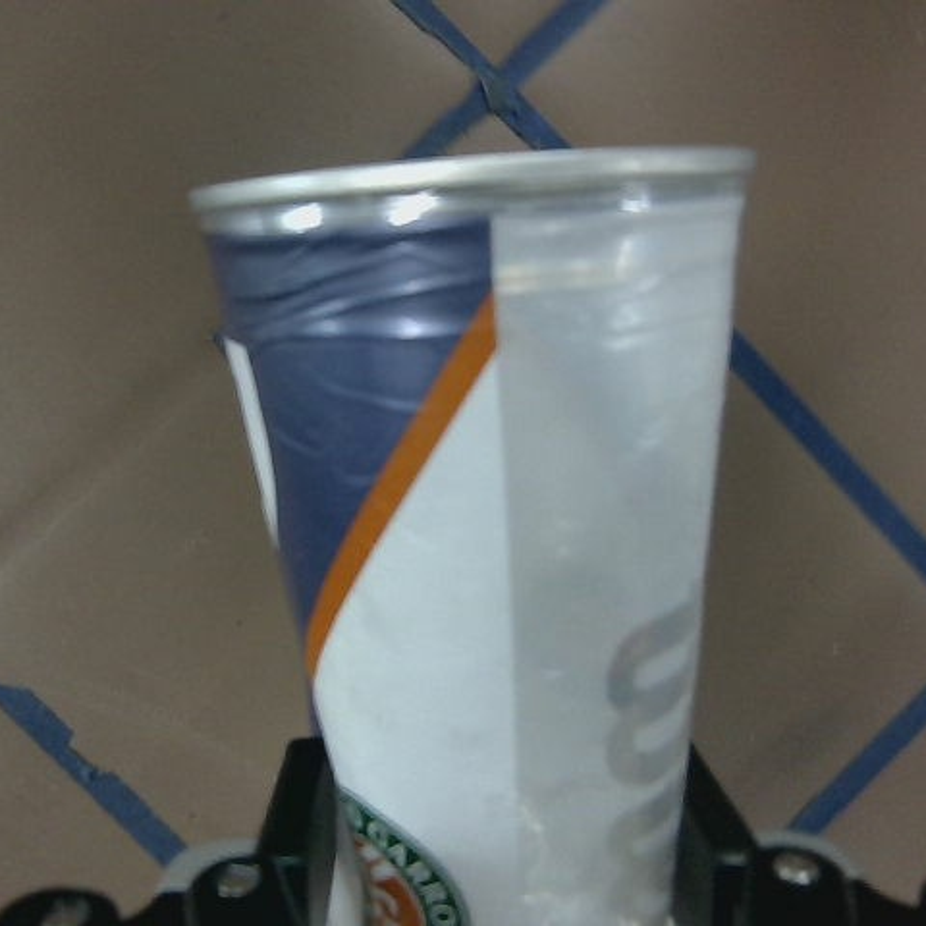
1. how far is the hand from the can at the finger tips
Reply in plain English.
About 0.08 meters straight-line.
